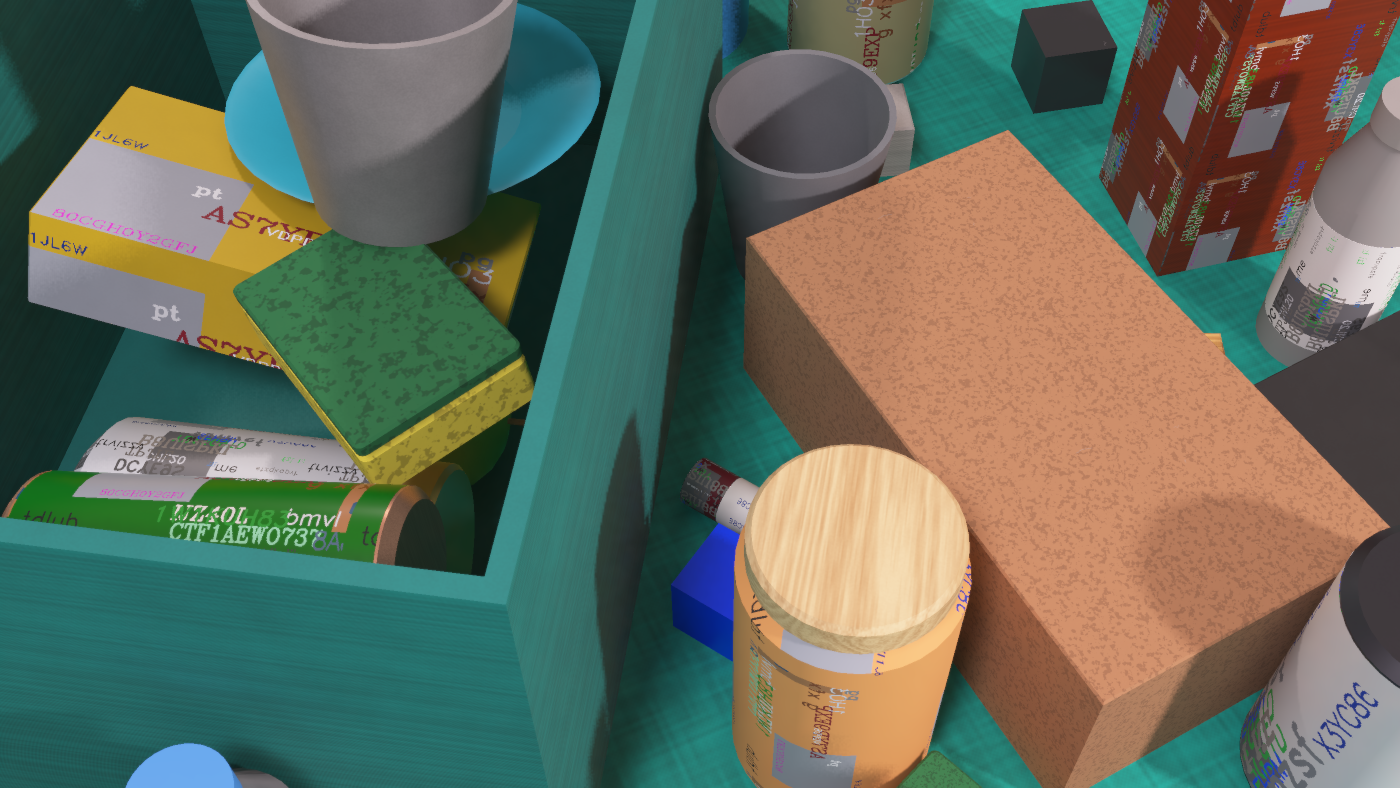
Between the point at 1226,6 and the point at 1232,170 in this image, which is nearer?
the point at 1226,6

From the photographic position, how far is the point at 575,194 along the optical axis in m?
0.736

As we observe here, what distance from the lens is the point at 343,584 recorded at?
0.360 meters

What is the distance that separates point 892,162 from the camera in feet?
2.418

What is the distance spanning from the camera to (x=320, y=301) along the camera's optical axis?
1.701ft

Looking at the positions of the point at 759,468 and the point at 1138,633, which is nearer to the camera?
the point at 1138,633

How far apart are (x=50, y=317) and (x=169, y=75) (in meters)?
0.144

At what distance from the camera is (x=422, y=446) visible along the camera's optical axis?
491mm

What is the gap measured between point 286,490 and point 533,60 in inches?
9.31

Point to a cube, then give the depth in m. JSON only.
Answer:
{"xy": [1063, 56], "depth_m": 0.743}

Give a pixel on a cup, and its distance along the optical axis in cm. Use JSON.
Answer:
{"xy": [797, 135], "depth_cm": 69.5}

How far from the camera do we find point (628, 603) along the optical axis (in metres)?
0.583

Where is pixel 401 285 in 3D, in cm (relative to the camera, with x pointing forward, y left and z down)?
(51.8, 10.2, -3.7)

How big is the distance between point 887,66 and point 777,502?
1.222 feet

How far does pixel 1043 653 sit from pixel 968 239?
176 millimetres

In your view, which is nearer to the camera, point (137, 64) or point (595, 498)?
point (595, 498)

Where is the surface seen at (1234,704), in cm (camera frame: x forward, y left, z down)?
(57.5, -20.3, 11.8)

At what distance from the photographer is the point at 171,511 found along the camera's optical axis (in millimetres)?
468

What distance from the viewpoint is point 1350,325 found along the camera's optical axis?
25.30 inches
